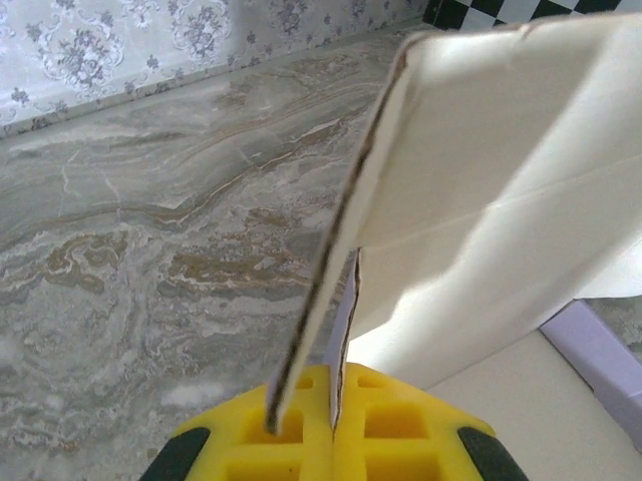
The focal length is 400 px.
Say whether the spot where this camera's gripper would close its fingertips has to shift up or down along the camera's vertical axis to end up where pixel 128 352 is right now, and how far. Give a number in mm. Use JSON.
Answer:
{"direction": "down", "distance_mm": 30}

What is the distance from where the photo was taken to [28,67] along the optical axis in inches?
12.35

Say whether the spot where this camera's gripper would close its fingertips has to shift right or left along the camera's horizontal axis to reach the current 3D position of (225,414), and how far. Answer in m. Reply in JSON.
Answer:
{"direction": "left", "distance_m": 0.019}

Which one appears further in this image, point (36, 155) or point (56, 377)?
point (36, 155)

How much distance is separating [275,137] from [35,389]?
25.8 centimetres

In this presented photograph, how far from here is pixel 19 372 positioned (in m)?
0.213

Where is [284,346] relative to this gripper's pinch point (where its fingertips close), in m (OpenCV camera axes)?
(-0.027, 0.031, 0.152)

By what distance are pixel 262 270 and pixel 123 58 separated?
0.250 meters

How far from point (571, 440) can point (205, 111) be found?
1.263 ft

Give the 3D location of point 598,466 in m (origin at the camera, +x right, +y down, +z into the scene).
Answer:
(0.160, 0.133, 0.229)

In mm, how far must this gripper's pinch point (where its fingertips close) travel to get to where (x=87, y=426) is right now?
177

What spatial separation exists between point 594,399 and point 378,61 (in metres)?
0.411

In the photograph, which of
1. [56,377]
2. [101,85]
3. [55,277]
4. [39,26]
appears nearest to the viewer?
[56,377]

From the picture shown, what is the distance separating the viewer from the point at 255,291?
0.265m

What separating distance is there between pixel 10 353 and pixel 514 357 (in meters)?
0.311

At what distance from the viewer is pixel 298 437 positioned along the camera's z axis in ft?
0.230

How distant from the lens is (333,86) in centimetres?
43.1

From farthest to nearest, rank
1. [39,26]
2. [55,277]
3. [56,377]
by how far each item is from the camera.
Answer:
[39,26] > [55,277] > [56,377]

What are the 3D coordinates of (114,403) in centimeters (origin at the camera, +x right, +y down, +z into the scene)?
(-11.4, 8.8, 21.1)

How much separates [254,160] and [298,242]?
0.307 ft

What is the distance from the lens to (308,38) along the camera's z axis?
496 mm

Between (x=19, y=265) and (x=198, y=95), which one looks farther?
(x=198, y=95)

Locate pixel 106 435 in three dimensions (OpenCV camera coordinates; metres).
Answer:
(-0.113, 0.101, 0.201)

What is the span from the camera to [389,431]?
2.80 inches

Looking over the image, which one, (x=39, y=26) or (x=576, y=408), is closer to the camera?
(x=576, y=408)

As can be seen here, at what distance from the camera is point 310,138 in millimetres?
371

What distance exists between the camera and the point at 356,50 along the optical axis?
489 mm
